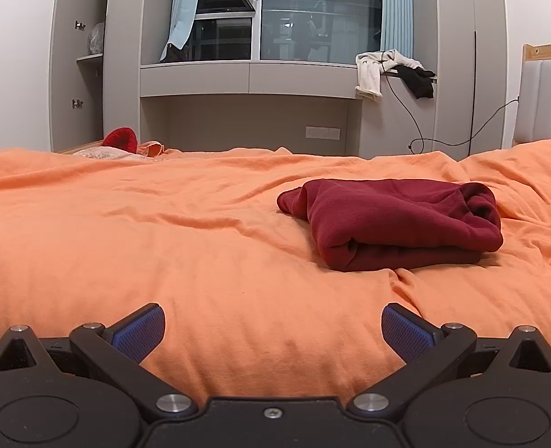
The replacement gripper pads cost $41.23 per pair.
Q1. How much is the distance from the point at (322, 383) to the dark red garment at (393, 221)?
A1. 16.1 centimetres.

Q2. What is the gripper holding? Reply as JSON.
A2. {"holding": null}

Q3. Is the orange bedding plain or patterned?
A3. Plain, with wrinkles

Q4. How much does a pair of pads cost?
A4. A pair of pads costs $41.23.

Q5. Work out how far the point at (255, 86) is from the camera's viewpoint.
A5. 187.5 centimetres.

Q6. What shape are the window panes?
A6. Rectangular

